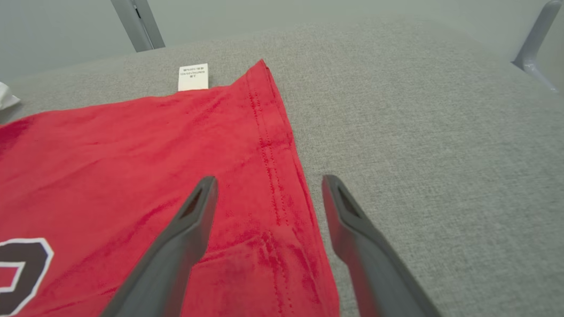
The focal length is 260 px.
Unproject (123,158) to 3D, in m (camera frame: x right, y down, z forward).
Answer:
(-0.109, 0.000, 0.174)

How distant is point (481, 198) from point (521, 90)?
131 mm

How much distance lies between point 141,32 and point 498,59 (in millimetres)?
660

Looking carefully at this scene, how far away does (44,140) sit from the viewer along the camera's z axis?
0.616 feet

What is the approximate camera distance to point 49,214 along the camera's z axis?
0.149m

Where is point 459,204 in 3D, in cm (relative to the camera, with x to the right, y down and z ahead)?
(9.6, 2.5, 14.9)

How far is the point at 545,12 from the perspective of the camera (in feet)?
2.184

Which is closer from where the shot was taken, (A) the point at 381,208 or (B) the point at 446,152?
(A) the point at 381,208

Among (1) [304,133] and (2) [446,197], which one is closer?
(2) [446,197]

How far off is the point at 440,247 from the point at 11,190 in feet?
0.880

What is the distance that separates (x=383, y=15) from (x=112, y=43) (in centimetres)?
59.5

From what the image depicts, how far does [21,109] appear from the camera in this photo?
9.62 inches

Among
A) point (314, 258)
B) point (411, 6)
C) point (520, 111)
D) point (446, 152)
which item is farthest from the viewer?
point (411, 6)

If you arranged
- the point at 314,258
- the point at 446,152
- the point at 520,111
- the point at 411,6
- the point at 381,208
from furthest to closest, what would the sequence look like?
the point at 411,6 > the point at 520,111 > the point at 446,152 > the point at 381,208 > the point at 314,258

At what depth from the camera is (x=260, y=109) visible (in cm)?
20.0

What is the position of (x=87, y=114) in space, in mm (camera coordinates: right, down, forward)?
(-161, -37, 205)

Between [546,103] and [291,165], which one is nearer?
[291,165]

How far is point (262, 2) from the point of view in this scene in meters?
0.596

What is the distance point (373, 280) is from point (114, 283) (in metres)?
0.124

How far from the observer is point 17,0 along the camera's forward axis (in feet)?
1.632

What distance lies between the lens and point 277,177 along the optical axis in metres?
0.158

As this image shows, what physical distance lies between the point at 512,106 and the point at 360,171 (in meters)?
0.138

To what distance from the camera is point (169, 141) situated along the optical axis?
18.4 cm
